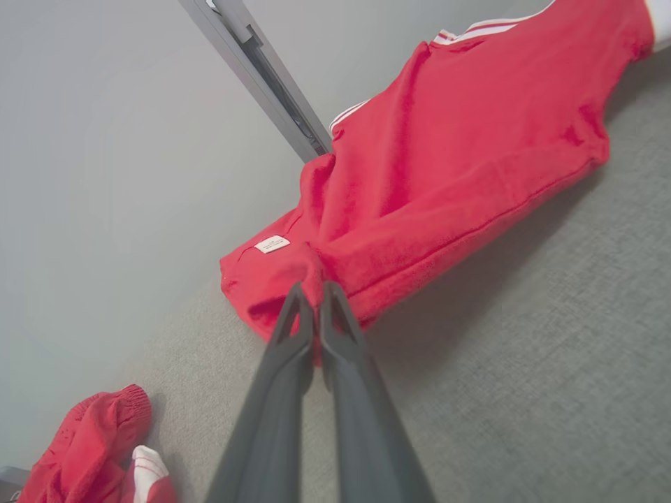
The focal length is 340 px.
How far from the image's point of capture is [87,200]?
0.516 meters

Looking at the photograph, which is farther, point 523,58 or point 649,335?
point 523,58

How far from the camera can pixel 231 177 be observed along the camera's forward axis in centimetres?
59.8

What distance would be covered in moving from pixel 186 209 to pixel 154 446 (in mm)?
423

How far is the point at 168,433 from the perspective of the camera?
0.828 feet

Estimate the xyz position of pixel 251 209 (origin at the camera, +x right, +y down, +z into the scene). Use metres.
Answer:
(-0.160, -0.079, 0.643)

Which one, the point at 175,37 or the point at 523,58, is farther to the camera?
the point at 175,37

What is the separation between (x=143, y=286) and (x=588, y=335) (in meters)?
0.666

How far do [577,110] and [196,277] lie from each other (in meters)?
0.637

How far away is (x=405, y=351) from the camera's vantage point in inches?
7.34

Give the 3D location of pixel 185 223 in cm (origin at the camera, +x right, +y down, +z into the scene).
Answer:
(-26.9, -5.0, 60.1)

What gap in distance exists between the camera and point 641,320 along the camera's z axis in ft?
0.464

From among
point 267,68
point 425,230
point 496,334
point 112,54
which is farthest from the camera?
point 267,68

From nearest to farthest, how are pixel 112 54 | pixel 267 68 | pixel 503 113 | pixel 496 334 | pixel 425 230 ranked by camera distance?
pixel 425 230 → pixel 496 334 → pixel 503 113 → pixel 112 54 → pixel 267 68

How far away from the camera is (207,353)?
0.947 ft

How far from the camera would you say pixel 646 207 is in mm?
163

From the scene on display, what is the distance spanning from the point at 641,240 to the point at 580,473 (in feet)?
0.340

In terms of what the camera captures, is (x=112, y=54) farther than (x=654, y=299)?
Yes

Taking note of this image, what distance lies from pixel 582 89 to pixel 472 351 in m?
0.155

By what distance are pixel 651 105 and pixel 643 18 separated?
0.047 m

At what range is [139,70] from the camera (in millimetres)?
468

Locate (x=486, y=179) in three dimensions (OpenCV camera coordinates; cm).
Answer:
(6.6, -3.1, 15.2)

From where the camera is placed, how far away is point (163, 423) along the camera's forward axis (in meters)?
0.264
